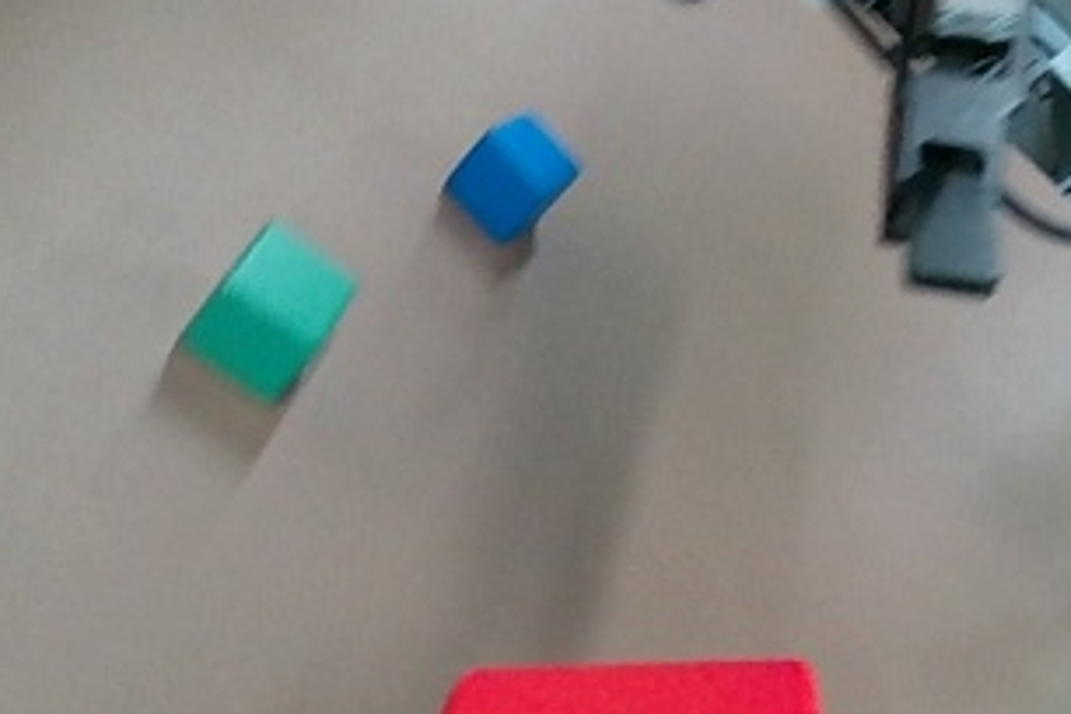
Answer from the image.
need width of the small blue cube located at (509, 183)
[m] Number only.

0.065

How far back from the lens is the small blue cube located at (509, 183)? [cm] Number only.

77.2

